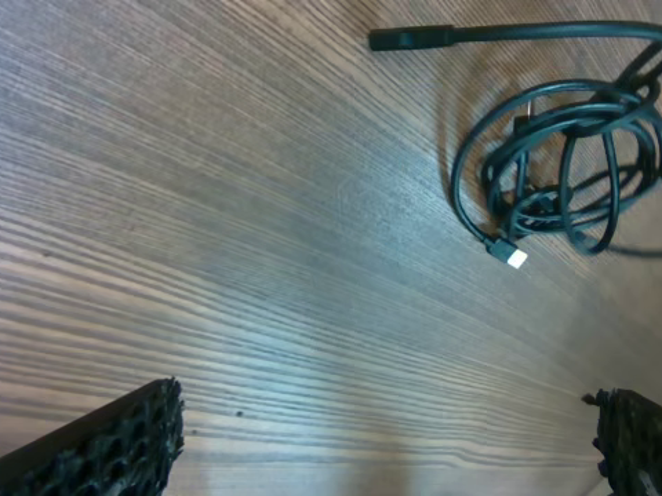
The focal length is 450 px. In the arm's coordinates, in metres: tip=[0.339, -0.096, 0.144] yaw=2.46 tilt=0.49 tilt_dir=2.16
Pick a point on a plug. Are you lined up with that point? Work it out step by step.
Plug: pixel (504, 250)
Where the gripper would land: (247, 150)
Gap right in the image ≈ 0.166 m
Gap up in the image ≈ -0.102 m
Image right, in the arm's axes = (cos(yaw), sin(yaw)) = (cos(2.46), sin(2.46)) = (-0.777, 0.630)
Image up, in the arm's axes = (-sin(yaw), cos(yaw)) = (-0.630, -0.777)
Move = gap right · image right + gap up · image up = 0.166 · (-0.777, 0.630) + (-0.102) · (-0.630, -0.777) = (-0.065, 0.184) m
New position = tip + move = (0.339, -0.096) + (-0.065, 0.184) = (0.274, 0.088) m
Length of the move = √((-0.065)² + 0.184²) = 0.195 m
Lined up (within 0.02 m)? 0.195 ≥ 0.02, so no
